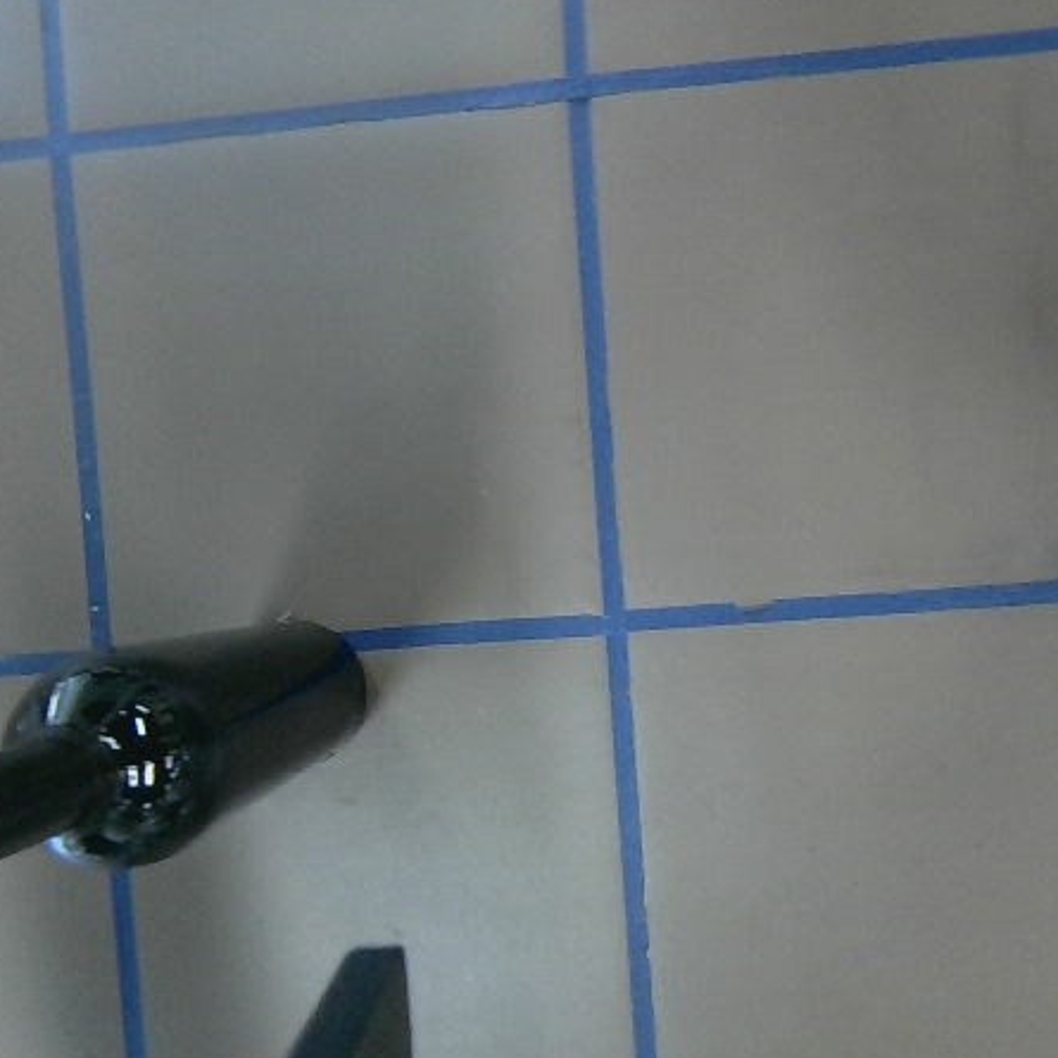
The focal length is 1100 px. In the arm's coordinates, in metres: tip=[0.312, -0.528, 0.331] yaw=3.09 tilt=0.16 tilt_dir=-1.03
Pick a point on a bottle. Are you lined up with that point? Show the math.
Bottle: at (134, 742)
Where the gripper would land: (750, 716)
Gap right in the image ≈ -0.186 m
Gap up in the image ≈ 0.012 m (measured in the arm's xy plane; from this camera angle, the point appears below the landing spot)
Image right, in the arm's axes = (cos(yaw), sin(yaw)) = (cos(3.09), sin(3.09)) = (-0.999, 0.052)
Image up, in the arm's axes = (-sin(yaw), cos(yaw)) = (-0.052, -0.999)
Move = gap right × image right + gap up × image up = -0.186 × (-0.999, 0.052) + 0.012 × (-0.052, -0.999) = (0.185, -0.022) m
Target = tip + move = (0.312, -0.528) + (0.185, -0.022) = (0.497, -0.550) m
Length of the move = √(0.185² + (-0.022)²) = 0.186 m
Lined up (within 0.02 m)? 0.186 ≥ 0.02, so no
